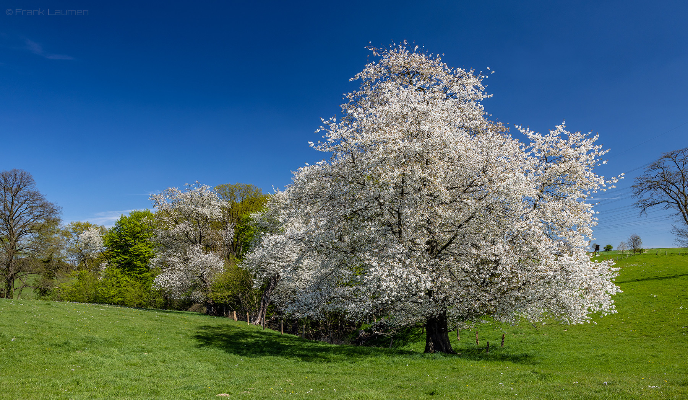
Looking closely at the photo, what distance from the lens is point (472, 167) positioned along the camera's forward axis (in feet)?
56.1

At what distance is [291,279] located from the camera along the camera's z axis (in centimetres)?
3394

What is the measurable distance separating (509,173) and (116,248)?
219ft

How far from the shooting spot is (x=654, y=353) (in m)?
20.8

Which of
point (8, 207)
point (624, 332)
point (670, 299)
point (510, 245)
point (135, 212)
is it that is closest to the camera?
point (510, 245)

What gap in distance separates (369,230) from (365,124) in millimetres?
5779

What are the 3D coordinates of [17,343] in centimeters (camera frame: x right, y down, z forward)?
(-1540, 676, 1570)

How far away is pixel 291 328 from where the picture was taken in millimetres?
40031

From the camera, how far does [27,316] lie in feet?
66.5

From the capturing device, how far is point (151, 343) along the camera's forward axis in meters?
19.5

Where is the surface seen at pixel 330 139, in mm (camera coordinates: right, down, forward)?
(-723, -3238, 17719)

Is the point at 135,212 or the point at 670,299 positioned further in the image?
the point at 135,212

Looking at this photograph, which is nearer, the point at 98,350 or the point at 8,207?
the point at 98,350

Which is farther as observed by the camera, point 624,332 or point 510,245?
point 624,332

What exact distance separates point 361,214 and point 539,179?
32.2 feet

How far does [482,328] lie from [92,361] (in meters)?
28.2

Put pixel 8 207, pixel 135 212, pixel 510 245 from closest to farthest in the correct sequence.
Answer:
pixel 510 245 → pixel 8 207 → pixel 135 212

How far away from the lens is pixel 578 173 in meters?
17.9

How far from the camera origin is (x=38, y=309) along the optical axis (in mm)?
23781

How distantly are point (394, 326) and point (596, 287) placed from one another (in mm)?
12577

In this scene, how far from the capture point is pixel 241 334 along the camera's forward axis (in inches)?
1066

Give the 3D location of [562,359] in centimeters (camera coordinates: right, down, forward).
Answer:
(1369, 1001, 2088)

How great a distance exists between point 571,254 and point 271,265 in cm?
2330
